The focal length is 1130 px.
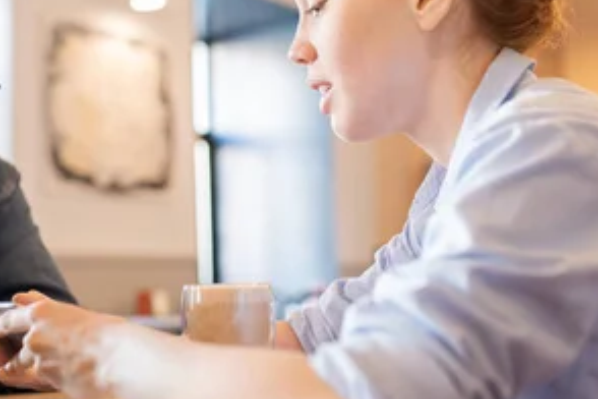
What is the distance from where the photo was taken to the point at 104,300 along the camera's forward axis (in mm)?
5530

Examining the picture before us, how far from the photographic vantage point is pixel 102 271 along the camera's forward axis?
551cm

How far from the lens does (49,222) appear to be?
5.27m

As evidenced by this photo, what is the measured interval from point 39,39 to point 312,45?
419 centimetres

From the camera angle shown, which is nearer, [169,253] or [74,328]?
[74,328]

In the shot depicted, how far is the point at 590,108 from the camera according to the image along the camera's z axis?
995mm

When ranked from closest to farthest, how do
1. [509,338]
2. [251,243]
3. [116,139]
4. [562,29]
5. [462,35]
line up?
[509,338] < [462,35] < [562,29] < [116,139] < [251,243]

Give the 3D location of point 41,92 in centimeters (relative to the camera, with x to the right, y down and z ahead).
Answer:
(-121, -50, 523)

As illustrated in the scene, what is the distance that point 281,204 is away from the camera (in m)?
7.29

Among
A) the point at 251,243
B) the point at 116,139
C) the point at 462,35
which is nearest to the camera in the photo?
the point at 462,35

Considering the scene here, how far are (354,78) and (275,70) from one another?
243 inches

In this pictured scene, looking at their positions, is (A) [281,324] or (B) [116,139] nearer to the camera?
(A) [281,324]

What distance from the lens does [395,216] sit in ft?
25.9

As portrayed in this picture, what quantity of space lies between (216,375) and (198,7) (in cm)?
607

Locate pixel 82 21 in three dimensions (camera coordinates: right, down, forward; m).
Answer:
(-1.07, -0.88, 5.51)

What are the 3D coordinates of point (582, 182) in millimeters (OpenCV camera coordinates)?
(223, -14, 914)

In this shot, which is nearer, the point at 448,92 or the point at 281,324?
the point at 448,92

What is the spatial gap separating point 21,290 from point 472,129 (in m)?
1.04

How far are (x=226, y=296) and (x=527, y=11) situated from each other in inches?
18.3

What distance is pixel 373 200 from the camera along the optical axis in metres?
7.62

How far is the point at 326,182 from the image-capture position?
23.9ft

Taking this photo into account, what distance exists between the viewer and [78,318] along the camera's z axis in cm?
102

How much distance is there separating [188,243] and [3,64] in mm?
1604
